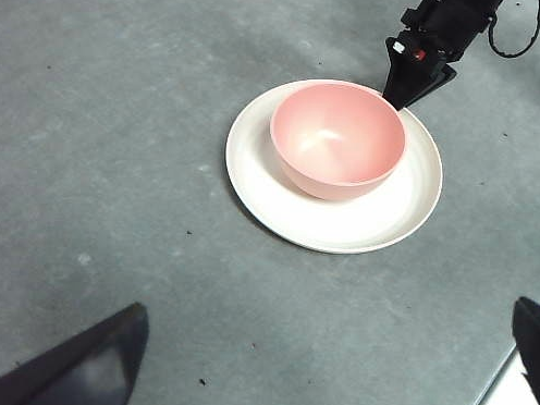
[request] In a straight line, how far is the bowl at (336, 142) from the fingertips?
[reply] Around 37.3 cm
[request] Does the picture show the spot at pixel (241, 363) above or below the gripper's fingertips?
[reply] Below
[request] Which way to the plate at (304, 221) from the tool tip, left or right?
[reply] Left
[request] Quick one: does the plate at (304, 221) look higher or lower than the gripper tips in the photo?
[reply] Higher
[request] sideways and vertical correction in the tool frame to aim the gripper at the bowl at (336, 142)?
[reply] Right: 0.3 cm and down: 5.0 cm
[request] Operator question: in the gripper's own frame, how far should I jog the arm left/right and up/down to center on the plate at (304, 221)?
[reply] Left: 2.6 cm and down: 10.1 cm
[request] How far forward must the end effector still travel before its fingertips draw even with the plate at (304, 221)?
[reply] Around 28.9 cm
